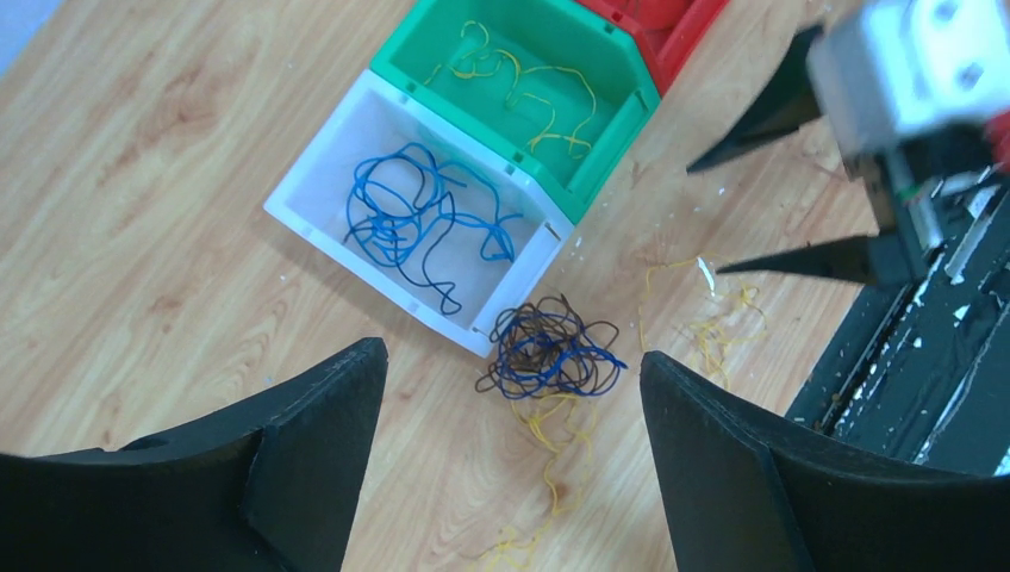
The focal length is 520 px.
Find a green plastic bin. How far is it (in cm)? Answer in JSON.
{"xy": [544, 32], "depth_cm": 39.4}
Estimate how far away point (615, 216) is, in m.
0.421
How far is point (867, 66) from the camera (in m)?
0.152
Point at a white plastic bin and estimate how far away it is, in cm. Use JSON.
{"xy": [376, 122], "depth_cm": 38.5}
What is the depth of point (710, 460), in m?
0.095
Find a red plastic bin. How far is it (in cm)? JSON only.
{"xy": [667, 24], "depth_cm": 40.7}
